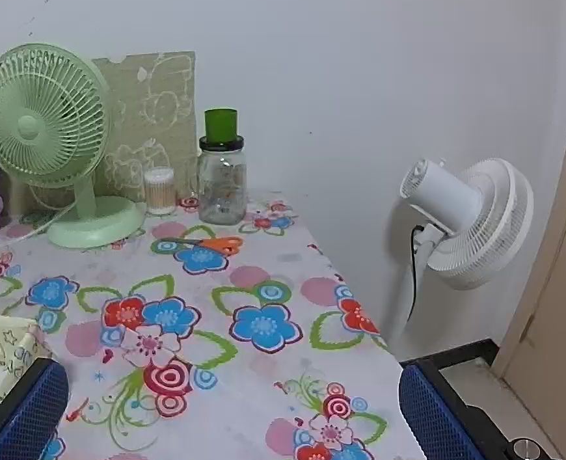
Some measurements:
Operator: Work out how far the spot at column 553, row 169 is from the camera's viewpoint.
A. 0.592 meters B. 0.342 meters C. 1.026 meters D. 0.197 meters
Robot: C
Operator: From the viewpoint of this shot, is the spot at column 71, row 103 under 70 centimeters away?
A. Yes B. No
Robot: A
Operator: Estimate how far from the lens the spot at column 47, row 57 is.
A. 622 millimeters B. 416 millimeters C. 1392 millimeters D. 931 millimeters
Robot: B
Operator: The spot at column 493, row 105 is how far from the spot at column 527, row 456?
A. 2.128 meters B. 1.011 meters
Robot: B
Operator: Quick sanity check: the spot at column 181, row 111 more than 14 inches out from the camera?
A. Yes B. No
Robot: A
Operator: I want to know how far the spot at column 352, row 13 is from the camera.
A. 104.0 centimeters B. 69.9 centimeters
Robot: B
